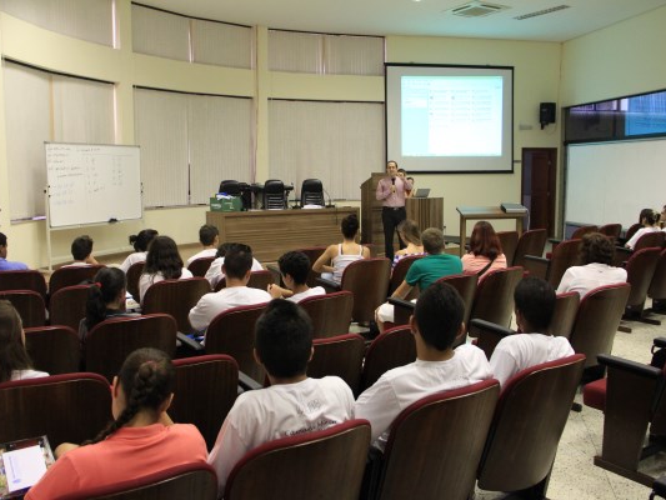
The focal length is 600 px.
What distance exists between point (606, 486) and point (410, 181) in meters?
6.34

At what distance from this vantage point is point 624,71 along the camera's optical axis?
1012cm

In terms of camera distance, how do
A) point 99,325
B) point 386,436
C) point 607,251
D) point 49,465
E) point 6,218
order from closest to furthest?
point 49,465, point 386,436, point 99,325, point 607,251, point 6,218

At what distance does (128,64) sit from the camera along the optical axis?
338 inches

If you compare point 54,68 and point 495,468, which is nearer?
point 495,468

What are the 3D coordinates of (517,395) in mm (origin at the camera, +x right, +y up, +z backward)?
(580, -457, -1891)

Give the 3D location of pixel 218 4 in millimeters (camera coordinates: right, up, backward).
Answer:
(-1700, 3628, -8812)

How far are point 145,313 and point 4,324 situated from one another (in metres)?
1.48

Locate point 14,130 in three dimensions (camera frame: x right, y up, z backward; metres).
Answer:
(-3.71, 1.39, -6.90)

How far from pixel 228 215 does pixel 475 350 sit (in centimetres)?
640

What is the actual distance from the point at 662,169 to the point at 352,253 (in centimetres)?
661

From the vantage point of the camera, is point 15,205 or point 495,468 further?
point 15,205

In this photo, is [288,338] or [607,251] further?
[607,251]

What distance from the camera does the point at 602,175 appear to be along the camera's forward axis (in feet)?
35.0

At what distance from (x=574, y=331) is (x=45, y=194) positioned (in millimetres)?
6262

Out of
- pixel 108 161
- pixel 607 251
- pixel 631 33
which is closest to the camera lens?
pixel 607 251

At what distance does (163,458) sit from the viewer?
56.5 inches

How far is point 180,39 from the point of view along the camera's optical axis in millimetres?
9407

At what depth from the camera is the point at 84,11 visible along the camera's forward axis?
7869mm

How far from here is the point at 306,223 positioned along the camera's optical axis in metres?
8.74

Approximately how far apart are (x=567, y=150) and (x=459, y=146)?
2350 millimetres

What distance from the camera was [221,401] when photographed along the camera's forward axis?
2.17 metres

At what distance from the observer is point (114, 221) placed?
8.14 meters
